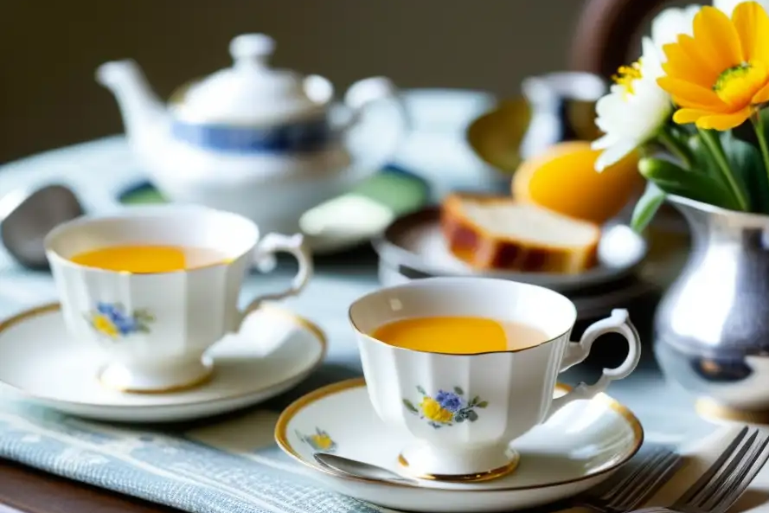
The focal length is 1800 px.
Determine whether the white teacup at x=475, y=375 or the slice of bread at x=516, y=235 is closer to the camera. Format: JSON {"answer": "white teacup"}
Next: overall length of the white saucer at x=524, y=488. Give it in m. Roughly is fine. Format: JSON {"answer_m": 0.15}
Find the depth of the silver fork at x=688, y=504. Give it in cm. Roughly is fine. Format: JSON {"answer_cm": 75}
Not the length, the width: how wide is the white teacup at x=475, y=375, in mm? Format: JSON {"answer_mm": 85}
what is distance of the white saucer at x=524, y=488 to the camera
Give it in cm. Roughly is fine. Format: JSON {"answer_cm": 73}
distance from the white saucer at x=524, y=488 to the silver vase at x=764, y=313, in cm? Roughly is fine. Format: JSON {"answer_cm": 17}
